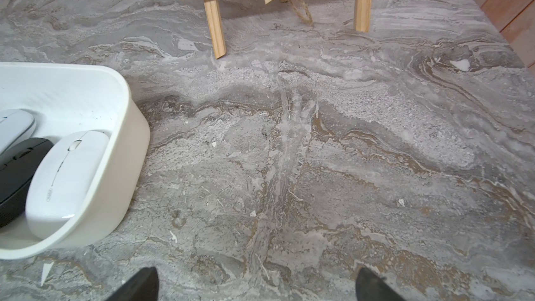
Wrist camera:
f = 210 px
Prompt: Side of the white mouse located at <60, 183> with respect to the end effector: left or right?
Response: Left for the white mouse located at <60, 183>.

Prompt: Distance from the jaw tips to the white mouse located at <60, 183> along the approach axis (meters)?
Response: Roughly 0.107 meters ahead of the tips.

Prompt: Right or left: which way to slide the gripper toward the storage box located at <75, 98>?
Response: Left!

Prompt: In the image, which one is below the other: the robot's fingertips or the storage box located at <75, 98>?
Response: The robot's fingertips appear below the storage box located at <75, 98> in the image.

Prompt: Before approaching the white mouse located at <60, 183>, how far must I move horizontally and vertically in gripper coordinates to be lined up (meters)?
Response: Shift 0.188 meters left and 0.023 meters down.

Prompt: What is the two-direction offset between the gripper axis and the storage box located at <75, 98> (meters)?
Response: You'd move 0.217 meters left and 0.033 meters up.

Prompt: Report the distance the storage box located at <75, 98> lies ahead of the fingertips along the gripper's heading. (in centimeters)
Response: About 19.1 centimeters along the axis.

